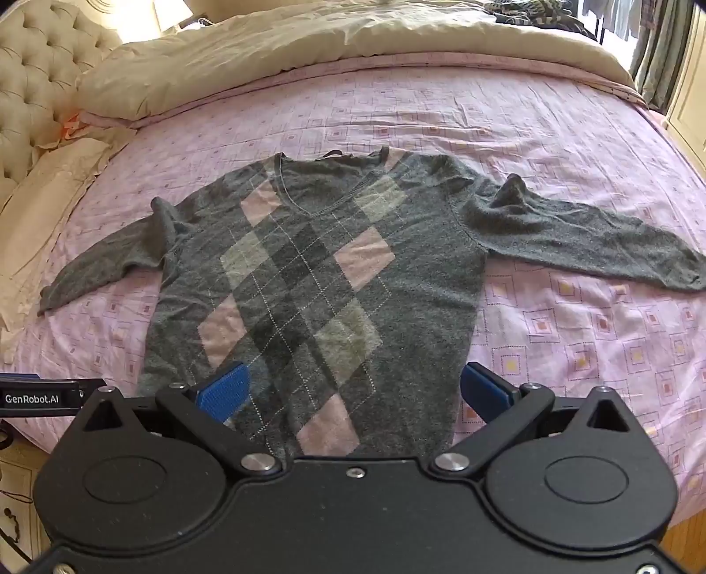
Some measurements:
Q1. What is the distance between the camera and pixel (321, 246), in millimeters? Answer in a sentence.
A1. Pixel (321, 246) has a depth from the camera of 378mm.

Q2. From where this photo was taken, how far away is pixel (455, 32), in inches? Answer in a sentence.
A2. The z-distance from the camera to pixel (455, 32) is 22.7in.

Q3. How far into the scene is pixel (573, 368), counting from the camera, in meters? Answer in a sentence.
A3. In this image, the depth of pixel (573, 368) is roughly 0.268m.

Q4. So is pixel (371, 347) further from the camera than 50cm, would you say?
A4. Nope

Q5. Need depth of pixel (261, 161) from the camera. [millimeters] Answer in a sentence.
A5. The distance between the lens and pixel (261, 161) is 486mm.

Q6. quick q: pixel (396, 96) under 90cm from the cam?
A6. Yep

